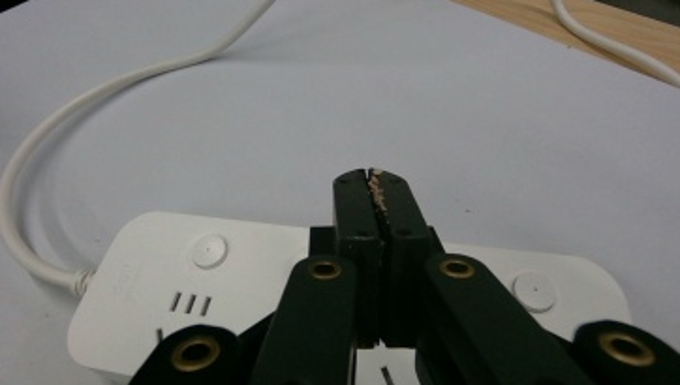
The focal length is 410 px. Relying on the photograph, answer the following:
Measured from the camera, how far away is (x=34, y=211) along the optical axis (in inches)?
9.06

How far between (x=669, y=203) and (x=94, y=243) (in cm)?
29.0

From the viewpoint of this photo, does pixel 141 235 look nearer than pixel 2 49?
Yes

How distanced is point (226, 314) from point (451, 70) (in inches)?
8.13

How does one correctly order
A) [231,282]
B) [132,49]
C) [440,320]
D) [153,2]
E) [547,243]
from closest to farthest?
1. [440,320]
2. [231,282]
3. [547,243]
4. [132,49]
5. [153,2]

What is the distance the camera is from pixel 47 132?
10.01 inches

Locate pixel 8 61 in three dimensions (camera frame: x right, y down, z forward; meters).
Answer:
(-0.271, -0.108, 0.328)

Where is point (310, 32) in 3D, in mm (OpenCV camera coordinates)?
(-22, -122, 309)

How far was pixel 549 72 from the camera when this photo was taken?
0.259 metres

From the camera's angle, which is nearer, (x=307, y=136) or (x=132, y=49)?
(x=307, y=136)

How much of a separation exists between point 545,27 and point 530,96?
10.8 cm

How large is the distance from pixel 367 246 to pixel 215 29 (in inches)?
11.91

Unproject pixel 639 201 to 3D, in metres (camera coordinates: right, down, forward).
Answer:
(0.146, 0.005, 0.199)

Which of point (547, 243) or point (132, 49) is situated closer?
point (547, 243)

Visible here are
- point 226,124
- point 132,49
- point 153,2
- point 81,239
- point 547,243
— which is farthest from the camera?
point 153,2

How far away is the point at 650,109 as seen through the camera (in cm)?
23.3

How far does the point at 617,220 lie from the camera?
0.637ft

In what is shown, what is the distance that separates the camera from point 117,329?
6.03 inches

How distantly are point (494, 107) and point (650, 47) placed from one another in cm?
15.2

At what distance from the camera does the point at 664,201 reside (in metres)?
0.198

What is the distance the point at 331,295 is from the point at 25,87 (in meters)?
0.348

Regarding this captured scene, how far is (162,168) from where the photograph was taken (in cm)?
24.1

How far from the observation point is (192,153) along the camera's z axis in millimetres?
245
